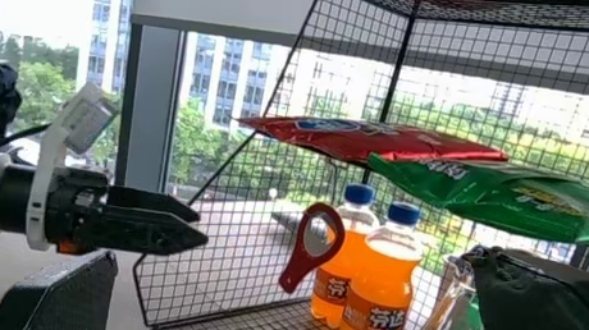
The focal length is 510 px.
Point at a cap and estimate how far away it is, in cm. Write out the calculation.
Position in the image: (401, 212)
Opposite edges: (388, 209), (419, 217)
Apparent size = √((419 − 388)² + (217 − 209)²) = 32 px
Real size ≈ 2.8 cm
Distance = focal length × real size ÷ apparent size = 510 × 2.8 ÷ 32 = 44.6 cm
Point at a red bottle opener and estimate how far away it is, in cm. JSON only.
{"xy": [316, 248], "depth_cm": 42.1}
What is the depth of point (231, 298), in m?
0.555
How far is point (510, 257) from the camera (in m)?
0.090
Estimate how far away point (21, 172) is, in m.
0.346
